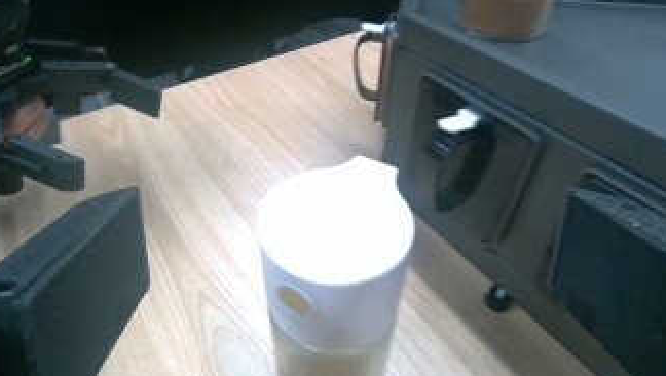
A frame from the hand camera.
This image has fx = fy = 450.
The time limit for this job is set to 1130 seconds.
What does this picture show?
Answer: It shows a close-up view from a gripper over a wooden table, with a white-topped container in front and a dark grey unit beside it.
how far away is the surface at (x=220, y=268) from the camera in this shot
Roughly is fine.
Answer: 13 inches.
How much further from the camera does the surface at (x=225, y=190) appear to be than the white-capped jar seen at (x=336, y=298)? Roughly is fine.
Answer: 9 inches.
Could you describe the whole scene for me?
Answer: A container with a white, spouted lid stands on a light wood-grain table between two dark gripper fingers. To the right is a dark grey box-like unit with recessed panels and a brownish item resting on top. At the upper left, more dark mechanical parts reach over the table.
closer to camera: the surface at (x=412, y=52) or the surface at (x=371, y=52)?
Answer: The surface at (x=412, y=52).
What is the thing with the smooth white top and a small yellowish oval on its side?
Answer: It is a container with a white lid that has a small spout.
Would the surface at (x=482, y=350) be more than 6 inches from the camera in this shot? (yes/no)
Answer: Yes.
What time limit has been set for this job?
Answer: 1130 seconds
